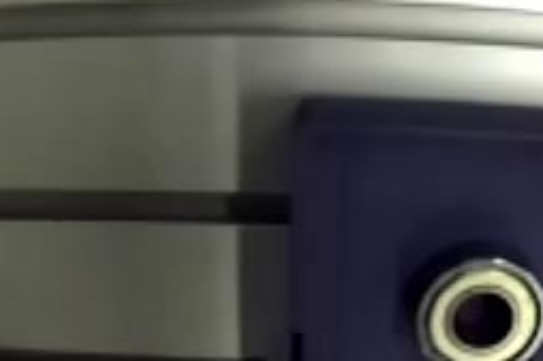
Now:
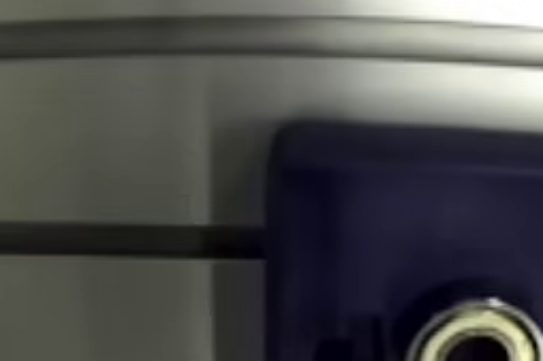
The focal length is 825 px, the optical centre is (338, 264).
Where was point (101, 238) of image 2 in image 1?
[133, 205]
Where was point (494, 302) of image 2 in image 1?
[500, 261]
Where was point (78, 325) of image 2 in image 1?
[109, 288]
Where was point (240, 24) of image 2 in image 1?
[266, 7]
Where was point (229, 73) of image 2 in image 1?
[256, 51]
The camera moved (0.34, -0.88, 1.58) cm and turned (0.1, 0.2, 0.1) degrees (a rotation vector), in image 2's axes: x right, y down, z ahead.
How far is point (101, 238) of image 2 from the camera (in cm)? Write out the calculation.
In image 1: (133, 205)
Lens distortion: too large to triangulate
Estimated depth ≈ 19.9 cm
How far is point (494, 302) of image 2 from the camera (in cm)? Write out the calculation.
In image 1: (500, 261)
Lens distortion: small
With the camera's turn undone = (500, 261) rotated by (-0.1, -0.2, -0.1) degrees = (497, 262)
Parallax in y = 262 − 302 = -40 px
Pixels from centre = 262 − 264 = -2 px
Depth = (focal length × move down − pixels from centre × move ahead) ÷ parallax = (825 × (-0.88) − (-2) × 1.58) ÷ (-40) = (-726 − (-3.16)) ÷ (-40) = -722.84 ÷ (-40) = 18.1 cm
